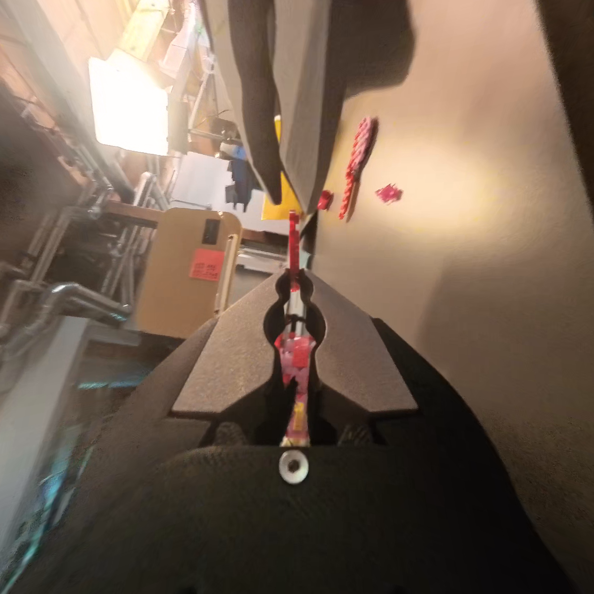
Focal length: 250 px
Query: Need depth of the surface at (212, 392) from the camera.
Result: 6.9 cm
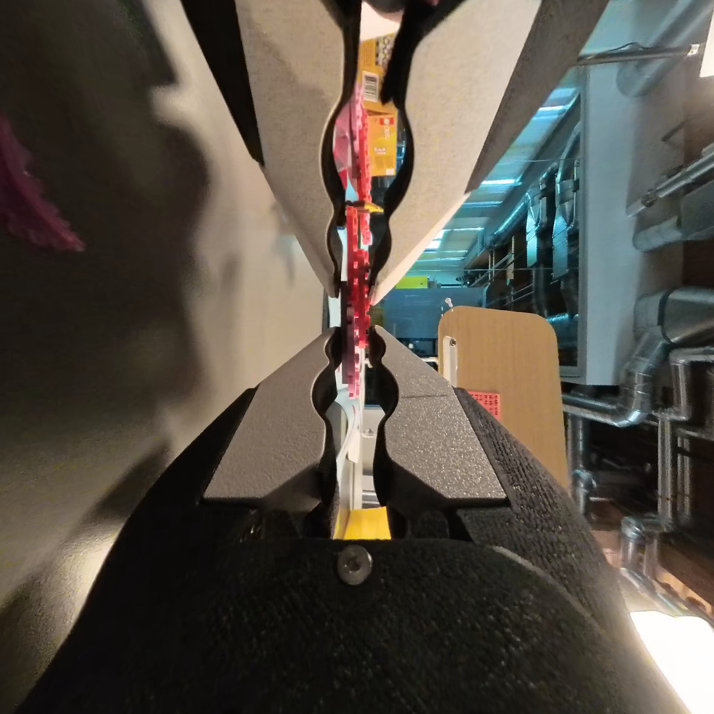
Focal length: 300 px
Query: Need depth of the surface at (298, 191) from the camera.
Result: 9.8 cm
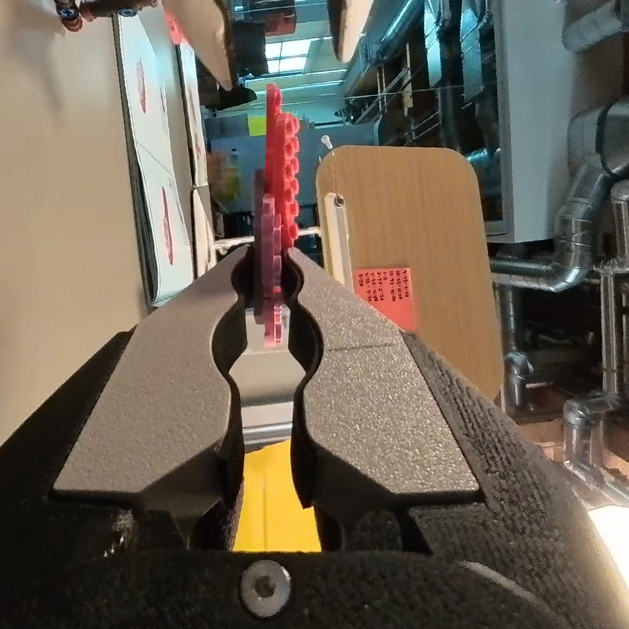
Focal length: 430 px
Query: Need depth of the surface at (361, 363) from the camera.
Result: 9.0 cm
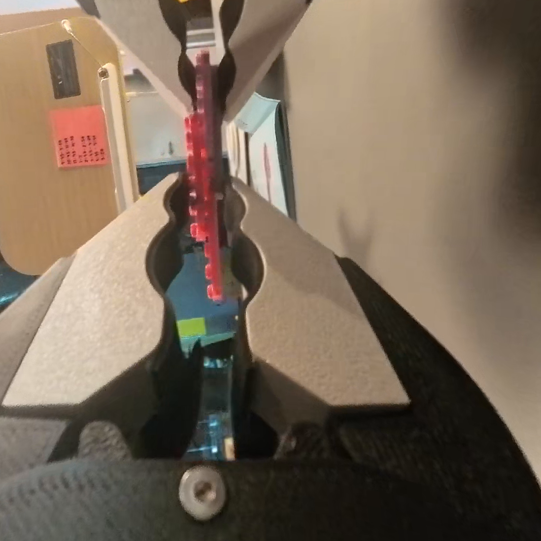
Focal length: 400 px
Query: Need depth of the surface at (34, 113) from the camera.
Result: 47.8 cm
